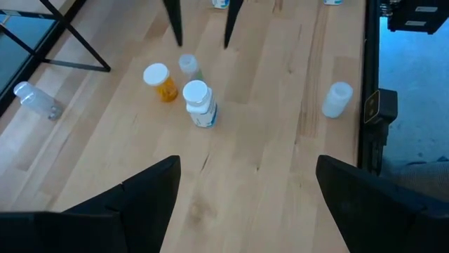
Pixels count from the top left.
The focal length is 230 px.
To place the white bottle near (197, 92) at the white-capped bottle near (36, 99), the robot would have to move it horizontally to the left in the image.
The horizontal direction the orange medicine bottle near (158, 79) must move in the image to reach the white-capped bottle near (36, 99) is left.
